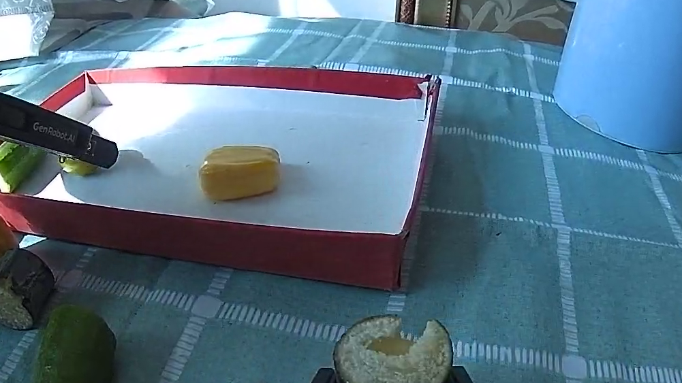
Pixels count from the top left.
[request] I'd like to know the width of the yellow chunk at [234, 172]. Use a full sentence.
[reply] Side to side, the width of the yellow chunk at [234, 172] is about 32 mm.
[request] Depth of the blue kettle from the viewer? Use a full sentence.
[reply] The distance from the camera to the blue kettle is 369 mm.
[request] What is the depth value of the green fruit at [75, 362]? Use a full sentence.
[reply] The camera sees the green fruit at [75, 362] at a depth of 173 mm.
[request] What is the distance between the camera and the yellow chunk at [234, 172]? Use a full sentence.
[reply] The range from the camera to the yellow chunk at [234, 172] is 284 mm.
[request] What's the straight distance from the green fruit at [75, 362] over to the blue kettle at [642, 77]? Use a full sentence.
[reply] The blue kettle at [642, 77] lies at a distance from the green fruit at [75, 362] of about 434 mm.
